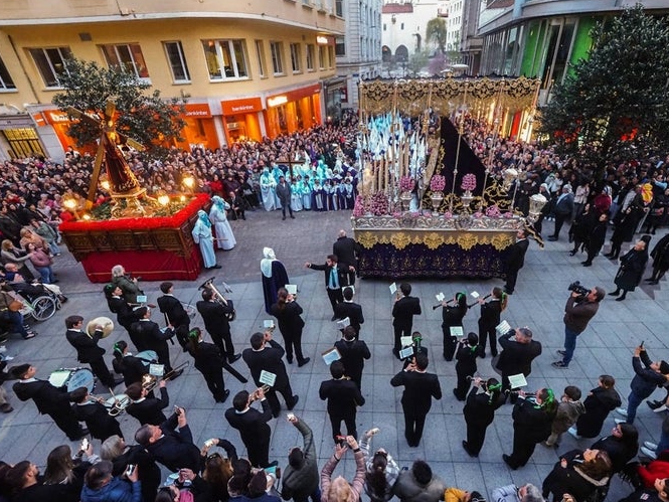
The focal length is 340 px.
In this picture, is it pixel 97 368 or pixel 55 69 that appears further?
pixel 55 69

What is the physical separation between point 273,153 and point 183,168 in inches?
182

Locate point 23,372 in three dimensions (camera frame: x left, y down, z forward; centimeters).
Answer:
(458, 180, 500)

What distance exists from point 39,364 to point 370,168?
11363 millimetres

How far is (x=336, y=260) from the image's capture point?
25.4 feet

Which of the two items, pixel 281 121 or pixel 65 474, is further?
pixel 281 121

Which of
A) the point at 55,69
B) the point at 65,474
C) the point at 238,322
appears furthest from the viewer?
the point at 55,69

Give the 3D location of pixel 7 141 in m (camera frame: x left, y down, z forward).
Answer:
(21.39, -7.16, 22.35)

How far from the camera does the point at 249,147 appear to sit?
20.1m

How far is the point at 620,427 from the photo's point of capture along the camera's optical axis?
12.9 feet

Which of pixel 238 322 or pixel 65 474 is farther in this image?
pixel 238 322

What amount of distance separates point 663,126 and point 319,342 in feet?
40.4

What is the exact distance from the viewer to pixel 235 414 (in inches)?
172

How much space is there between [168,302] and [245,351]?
8.12 feet

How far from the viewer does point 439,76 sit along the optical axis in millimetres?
10193

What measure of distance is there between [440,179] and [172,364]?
8001mm

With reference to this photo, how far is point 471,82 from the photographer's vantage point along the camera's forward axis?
9.30 metres

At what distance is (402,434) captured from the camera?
564cm

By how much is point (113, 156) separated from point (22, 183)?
9919 mm

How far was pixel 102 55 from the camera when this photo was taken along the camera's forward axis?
766 inches

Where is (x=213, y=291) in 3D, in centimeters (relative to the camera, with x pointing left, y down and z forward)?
(239, 80, 671)

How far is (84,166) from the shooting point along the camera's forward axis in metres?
17.1

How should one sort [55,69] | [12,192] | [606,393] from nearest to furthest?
[606,393] < [12,192] < [55,69]
